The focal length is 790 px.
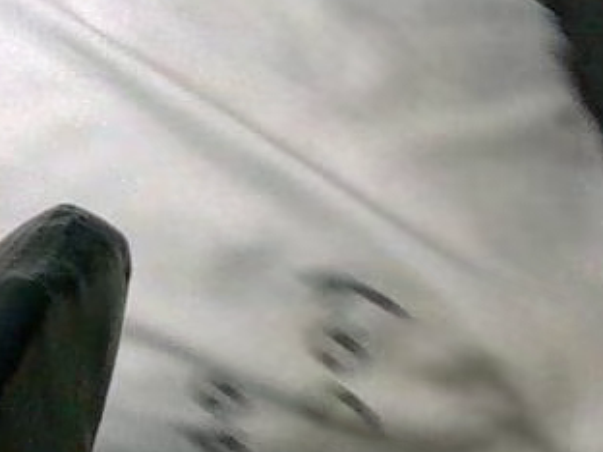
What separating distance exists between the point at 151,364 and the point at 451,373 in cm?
9.5

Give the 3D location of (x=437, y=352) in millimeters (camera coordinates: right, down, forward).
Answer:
(44, 41, 252)

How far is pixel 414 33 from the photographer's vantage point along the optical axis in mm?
317

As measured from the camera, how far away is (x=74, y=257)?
3.37 inches

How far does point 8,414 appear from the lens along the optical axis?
6.6cm

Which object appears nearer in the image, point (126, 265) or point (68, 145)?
point (126, 265)

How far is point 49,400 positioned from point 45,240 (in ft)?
0.067

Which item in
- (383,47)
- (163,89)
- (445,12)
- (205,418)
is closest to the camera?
(205,418)

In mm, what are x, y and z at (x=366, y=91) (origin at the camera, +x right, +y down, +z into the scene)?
(24, -50, 291)

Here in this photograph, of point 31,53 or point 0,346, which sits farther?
point 31,53

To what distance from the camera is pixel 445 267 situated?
258 millimetres

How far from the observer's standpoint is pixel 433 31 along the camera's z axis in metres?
0.323

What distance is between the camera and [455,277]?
0.257 meters

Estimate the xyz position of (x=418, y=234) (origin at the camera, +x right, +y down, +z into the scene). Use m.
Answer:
(0.039, 0.003, 0.262)

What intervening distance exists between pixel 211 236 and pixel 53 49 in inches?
3.82

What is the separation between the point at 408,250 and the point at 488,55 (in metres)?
0.117

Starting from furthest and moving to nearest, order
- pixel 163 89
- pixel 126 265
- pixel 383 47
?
pixel 383 47 → pixel 163 89 → pixel 126 265

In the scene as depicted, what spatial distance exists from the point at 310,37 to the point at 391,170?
0.210 ft

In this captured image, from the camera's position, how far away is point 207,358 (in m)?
0.248

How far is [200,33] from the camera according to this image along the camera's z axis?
290 mm

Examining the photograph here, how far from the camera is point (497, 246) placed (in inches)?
10.57

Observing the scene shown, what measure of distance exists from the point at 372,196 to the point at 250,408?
81mm

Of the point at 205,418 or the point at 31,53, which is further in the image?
the point at 31,53
